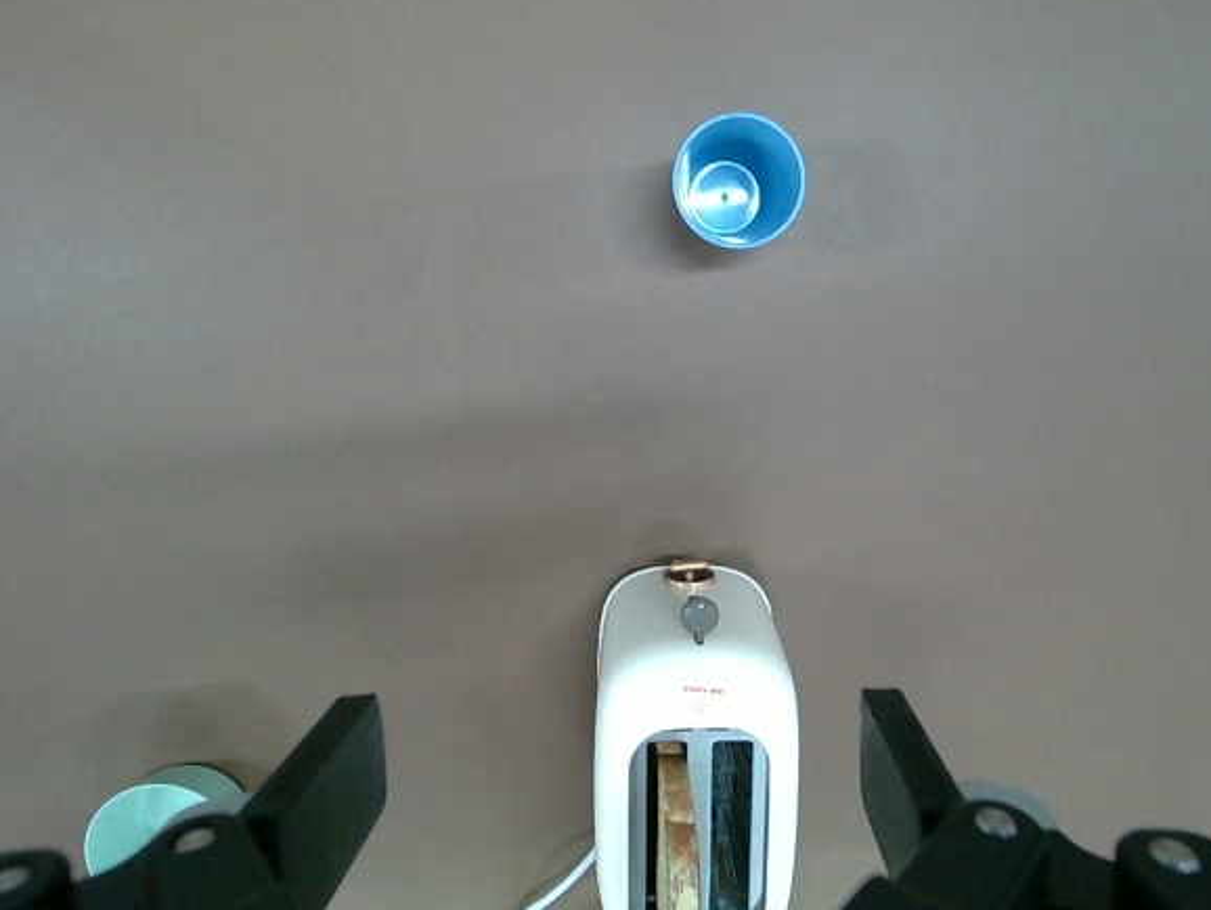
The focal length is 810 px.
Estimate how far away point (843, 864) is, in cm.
70.3
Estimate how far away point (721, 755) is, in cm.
52.4
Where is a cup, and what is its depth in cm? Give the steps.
Position in the image: (738, 177)
Edges: (691, 133), (785, 227)
Apparent span = √((785 - 691)² + (227 - 133)²) = 133 px
True span ≈ 8.9 cm
Distance = focal length · true span / apparent span = 810 · 8.9 / 133 = 54.2 cm
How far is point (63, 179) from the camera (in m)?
0.59
